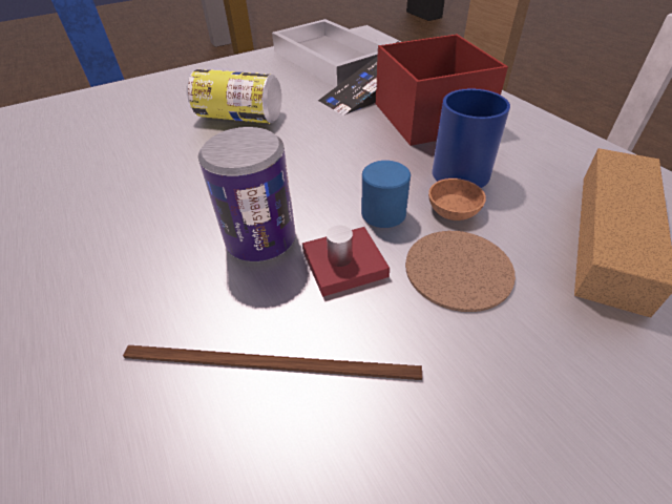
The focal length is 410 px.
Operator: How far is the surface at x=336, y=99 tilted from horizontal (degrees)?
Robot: About 17 deg.
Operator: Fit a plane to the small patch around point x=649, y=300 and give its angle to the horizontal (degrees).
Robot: About 90 deg.
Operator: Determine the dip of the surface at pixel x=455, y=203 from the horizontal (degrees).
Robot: About 0 deg.
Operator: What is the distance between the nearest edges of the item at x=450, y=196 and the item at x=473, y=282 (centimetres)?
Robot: About 1.5 cm.
